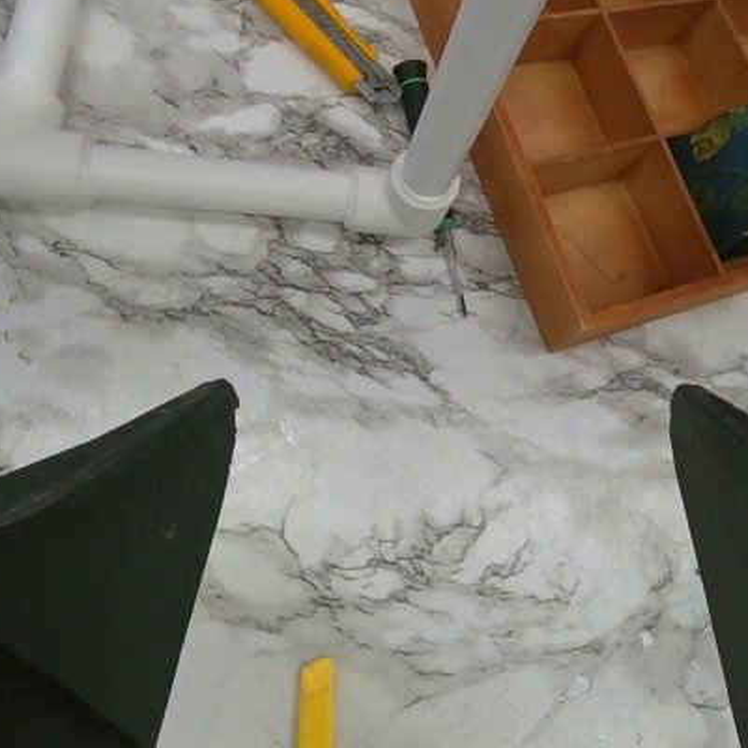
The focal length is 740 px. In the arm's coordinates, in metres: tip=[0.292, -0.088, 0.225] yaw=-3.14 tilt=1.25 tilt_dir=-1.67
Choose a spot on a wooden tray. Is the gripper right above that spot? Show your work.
Wooden tray: pixel (689, 10)
Where the gripper would land: (339, 505)
Error right in the image ~ 0.185 m
Error up in the image ~ 0.295 m
Image right, in the arm's axes = (cos(yaw), sin(yaw)) = (cos(-3.14), sin(-3.14)) = (-1.000, -0.002)
Image up, in the arm's axes = (-sin(yaw), cos(yaw)) = (0.002, -1.000)
Move = error right * image right + error up * image up = 0.185 * (-1.000, -0.002) + 0.295 * (0.002, -1.000) = (-0.184, -0.295) m
Goal = tip + move = (0.292, -0.088) + (-0.184, -0.295) = (0.108, -0.383) m
Distance to move = sqrt((-0.184)**2 + (-0.295)**2) = 0.348 m
Lined up (within 0.02 m)? 0.348 >= 0.02, so no
